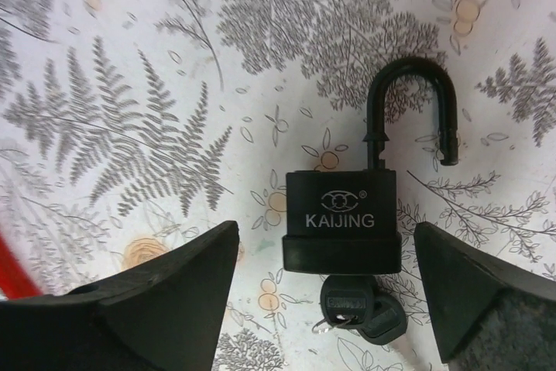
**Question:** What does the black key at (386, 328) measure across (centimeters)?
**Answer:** The physical width of the black key at (386, 328) comes out to 2.0 cm.

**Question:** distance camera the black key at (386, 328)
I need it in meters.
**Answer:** Looking through the camera, the black key at (386, 328) is about 0.175 m away.

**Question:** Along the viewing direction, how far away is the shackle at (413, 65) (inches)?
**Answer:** In camera coordinates, the shackle at (413, 65) has a depth of 6.2 in.

